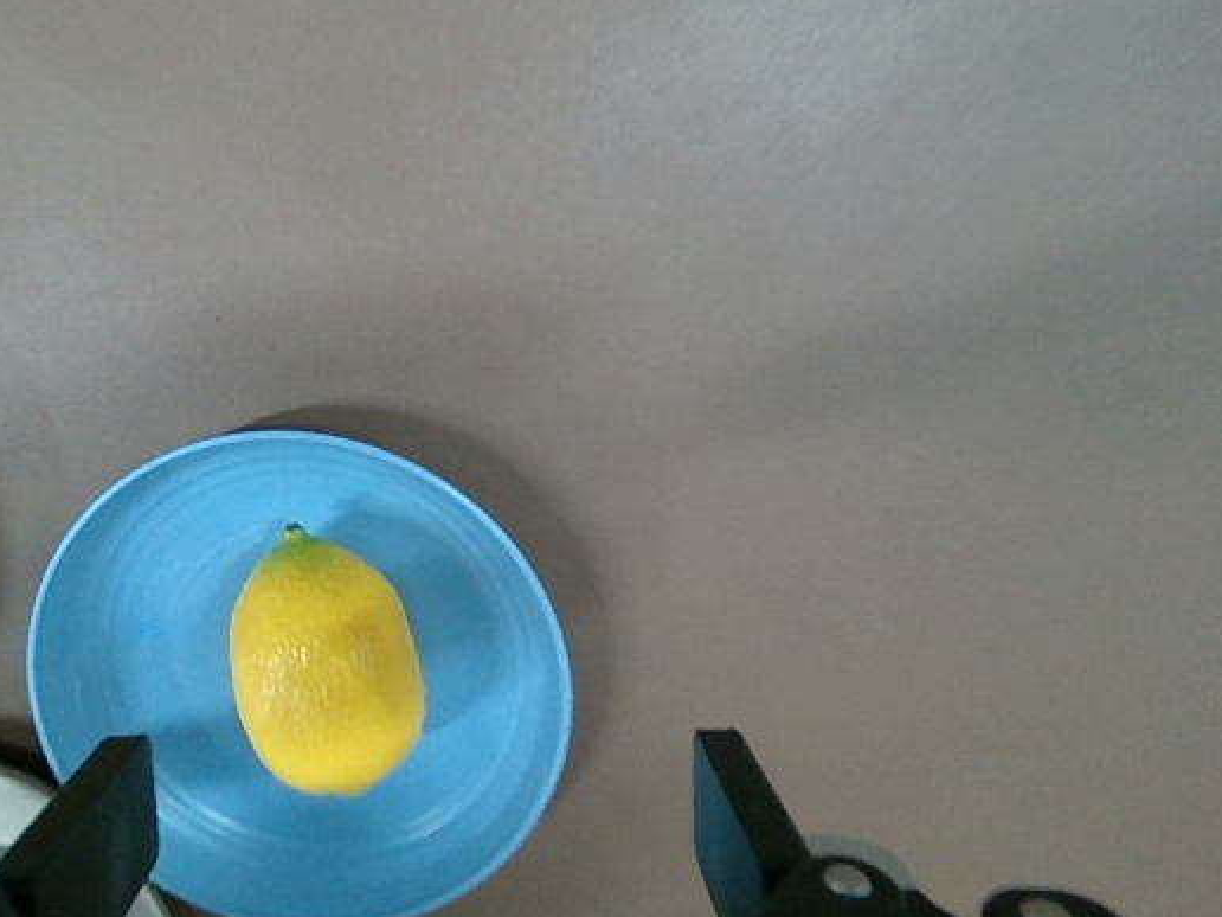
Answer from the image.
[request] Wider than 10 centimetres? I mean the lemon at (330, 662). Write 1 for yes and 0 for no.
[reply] 0
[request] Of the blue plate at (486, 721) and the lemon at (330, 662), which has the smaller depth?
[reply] lemon
